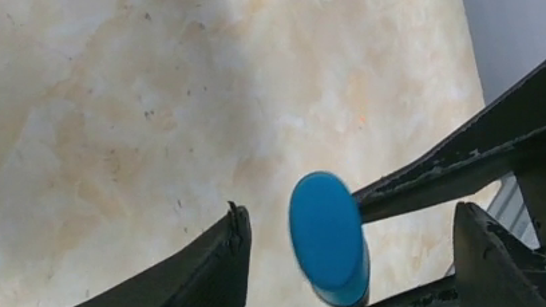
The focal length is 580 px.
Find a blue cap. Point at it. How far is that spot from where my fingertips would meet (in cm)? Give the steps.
Where the fingertips would meet: pixel (356, 217), depth ≈ 14.9 cm
Blue cap: pixel (324, 221), depth ≈ 12.5 cm
Forward = object depth - fingertip depth = 12.5 - 14.9 = -2.4 cm
Right of the fingertips ≈ -0.7 cm
Down from the fingertips ≈ -0.2 cm
Total distance = √(forward² + right² + down²) = √((-2.4)² + (-0.7)² + (-0.2)²) = 2.5 cm
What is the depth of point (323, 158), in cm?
34.3
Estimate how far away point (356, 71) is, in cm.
37.7
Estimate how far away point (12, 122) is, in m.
0.196
